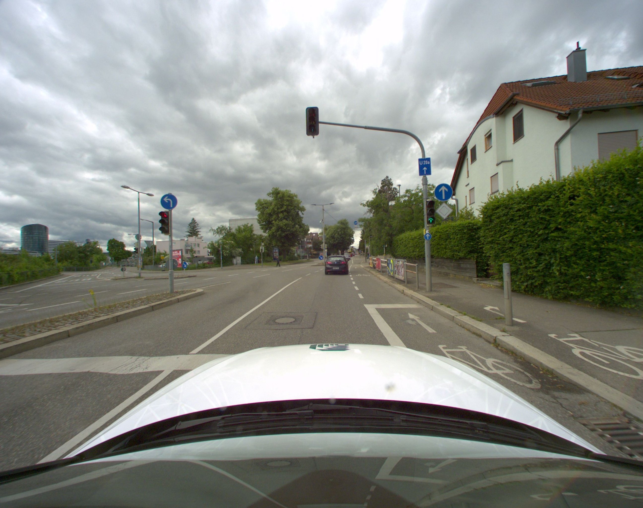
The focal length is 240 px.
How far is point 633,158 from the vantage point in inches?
175

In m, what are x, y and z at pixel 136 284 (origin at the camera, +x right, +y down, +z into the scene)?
(-12.70, 2.12, 16.11)

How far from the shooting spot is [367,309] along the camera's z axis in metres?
6.56

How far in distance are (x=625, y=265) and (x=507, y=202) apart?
9.54ft

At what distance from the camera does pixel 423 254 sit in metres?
15.0

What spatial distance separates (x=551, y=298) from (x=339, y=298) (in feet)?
19.1

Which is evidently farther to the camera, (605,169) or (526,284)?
(526,284)

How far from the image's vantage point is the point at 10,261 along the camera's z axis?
2687 cm

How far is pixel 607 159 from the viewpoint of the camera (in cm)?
453

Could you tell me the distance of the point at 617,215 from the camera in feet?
14.6

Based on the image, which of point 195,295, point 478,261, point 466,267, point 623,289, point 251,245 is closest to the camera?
point 623,289

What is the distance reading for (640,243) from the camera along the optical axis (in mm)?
4204

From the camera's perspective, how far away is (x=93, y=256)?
77.9 meters

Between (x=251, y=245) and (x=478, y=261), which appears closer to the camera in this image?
(x=478, y=261)

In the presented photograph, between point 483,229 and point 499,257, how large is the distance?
1010 mm

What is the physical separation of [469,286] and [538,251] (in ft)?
10.8

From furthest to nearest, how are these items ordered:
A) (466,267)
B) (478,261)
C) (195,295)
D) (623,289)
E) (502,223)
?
(466,267) → (478,261) → (195,295) → (502,223) → (623,289)

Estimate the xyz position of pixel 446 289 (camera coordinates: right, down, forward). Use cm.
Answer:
(438, 132, 877)

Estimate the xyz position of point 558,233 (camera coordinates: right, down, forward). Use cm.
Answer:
(523, -43, 541)

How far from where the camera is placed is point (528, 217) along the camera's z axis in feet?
21.0

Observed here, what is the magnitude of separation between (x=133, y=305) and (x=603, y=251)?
11.3 meters

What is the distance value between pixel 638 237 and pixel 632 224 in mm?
294

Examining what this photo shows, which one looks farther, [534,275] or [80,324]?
[534,275]
